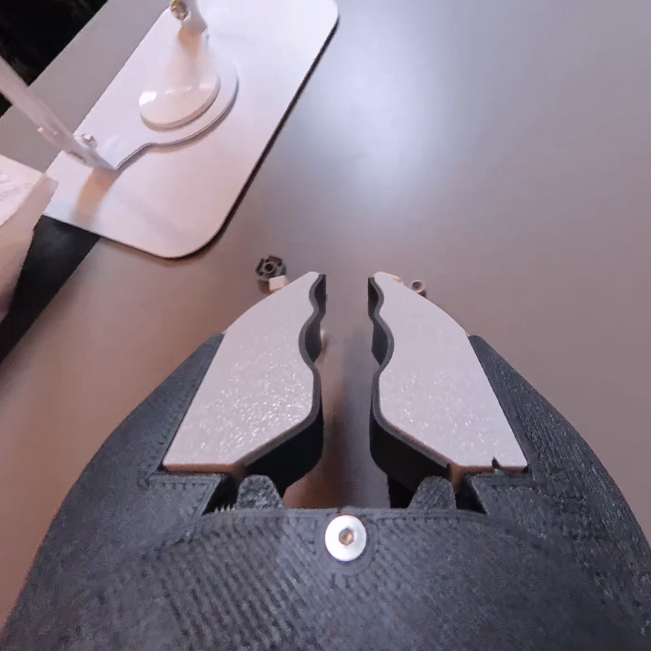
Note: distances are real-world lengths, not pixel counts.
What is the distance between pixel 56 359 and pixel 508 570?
0.817 feet

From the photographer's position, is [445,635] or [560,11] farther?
[560,11]

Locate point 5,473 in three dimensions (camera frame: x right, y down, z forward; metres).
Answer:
(-0.169, 0.077, 0.204)

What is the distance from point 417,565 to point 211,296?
0.175 metres

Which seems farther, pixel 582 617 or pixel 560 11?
pixel 560 11

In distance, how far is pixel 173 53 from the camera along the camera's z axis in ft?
0.858

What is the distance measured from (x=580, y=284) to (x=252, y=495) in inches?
6.20

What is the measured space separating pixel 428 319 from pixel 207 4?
34.3cm

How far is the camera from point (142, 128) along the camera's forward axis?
0.807ft

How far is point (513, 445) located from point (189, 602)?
5.8cm

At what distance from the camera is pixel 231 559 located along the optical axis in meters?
0.051

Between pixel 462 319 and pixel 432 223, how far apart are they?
0.175 feet

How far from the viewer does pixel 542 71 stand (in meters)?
0.176

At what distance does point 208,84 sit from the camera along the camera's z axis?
0.234 metres

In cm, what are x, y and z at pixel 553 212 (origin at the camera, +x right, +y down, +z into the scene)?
(11.0, -5.5, 15.5)

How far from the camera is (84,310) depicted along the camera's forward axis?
0.223 m

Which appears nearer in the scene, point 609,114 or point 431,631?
point 431,631

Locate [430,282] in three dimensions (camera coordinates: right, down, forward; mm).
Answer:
(52, -22, 165)

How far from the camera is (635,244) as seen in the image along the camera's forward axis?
0.464ft

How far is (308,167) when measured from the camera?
0.205 metres

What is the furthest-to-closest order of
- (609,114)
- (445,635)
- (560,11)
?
(560,11), (609,114), (445,635)

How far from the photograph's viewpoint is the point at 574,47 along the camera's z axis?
0.175 meters

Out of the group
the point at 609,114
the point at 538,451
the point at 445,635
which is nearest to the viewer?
the point at 445,635
